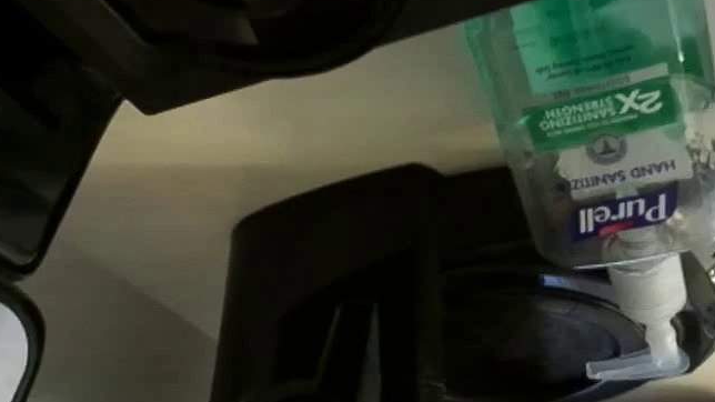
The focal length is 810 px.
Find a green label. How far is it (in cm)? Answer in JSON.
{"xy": [637, 108], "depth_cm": 25.3}
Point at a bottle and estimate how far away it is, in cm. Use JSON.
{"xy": [593, 58], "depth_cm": 24.6}
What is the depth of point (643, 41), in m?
0.242
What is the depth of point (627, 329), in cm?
37.9
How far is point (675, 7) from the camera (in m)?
0.240
